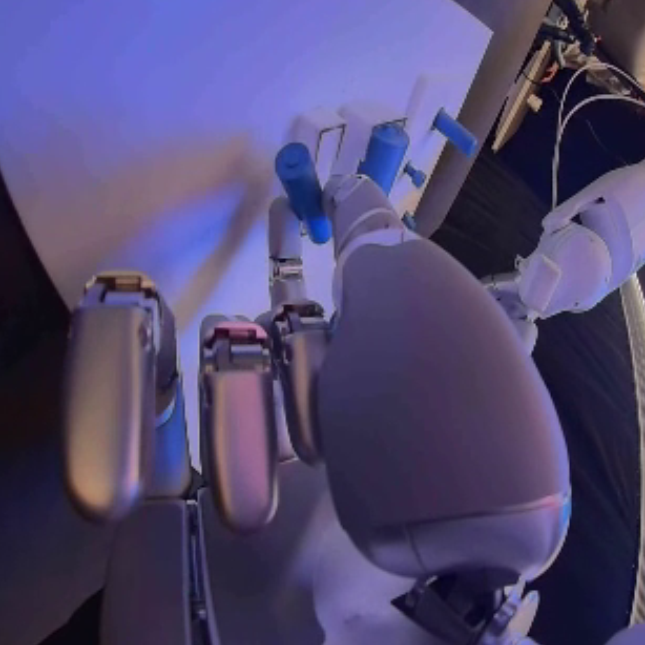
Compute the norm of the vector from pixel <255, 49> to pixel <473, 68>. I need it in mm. ~273 millimeters
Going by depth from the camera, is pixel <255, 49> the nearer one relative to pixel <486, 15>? yes
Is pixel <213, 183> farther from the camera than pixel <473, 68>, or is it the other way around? pixel <473, 68>
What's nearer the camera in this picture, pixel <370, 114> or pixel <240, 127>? pixel <240, 127>
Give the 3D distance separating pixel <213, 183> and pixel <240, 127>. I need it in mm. ~21 millimeters
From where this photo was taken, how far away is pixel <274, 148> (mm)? ~113 millimeters
